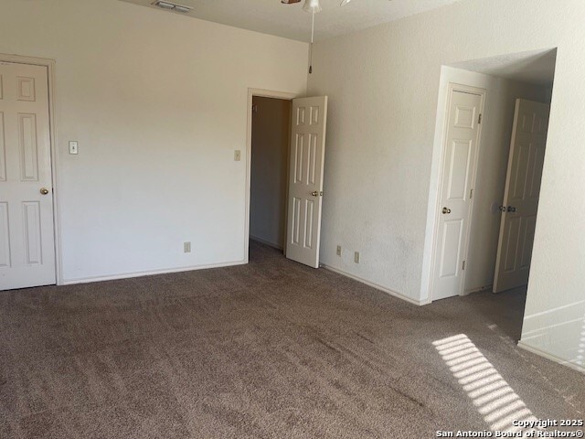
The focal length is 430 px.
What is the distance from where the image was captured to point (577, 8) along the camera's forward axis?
2.75 meters

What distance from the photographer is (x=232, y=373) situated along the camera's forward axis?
2.63 meters

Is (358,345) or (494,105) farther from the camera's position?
(494,105)

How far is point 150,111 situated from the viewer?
14.0 feet

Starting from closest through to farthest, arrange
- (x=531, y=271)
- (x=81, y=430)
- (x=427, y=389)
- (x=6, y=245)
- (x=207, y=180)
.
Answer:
(x=81, y=430) < (x=427, y=389) < (x=531, y=271) < (x=6, y=245) < (x=207, y=180)

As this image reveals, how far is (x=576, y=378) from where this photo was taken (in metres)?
2.75

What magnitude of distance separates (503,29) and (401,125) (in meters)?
1.14

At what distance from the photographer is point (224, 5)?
12.9ft

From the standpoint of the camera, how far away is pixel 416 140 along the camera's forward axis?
3.91 meters

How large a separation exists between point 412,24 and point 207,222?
289cm

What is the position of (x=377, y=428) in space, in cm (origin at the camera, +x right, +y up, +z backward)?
(43, -106, -215)

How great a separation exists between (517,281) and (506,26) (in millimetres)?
2726

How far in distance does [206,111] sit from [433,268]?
9.35 ft

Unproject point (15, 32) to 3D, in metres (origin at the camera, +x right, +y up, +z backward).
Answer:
(-2.35, 1.58, -3.60)

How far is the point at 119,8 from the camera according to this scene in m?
3.98

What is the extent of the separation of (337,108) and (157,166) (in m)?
2.06

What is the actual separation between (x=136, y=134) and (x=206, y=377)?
265 centimetres

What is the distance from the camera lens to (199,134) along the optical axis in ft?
15.0

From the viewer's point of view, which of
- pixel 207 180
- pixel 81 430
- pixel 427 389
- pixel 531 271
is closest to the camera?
pixel 81 430

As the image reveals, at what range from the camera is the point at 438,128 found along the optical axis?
3.76 metres

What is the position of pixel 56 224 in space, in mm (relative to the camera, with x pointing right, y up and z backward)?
(-2208, -47, -3980)

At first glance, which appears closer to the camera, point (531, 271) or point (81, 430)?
point (81, 430)

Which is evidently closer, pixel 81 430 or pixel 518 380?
pixel 81 430
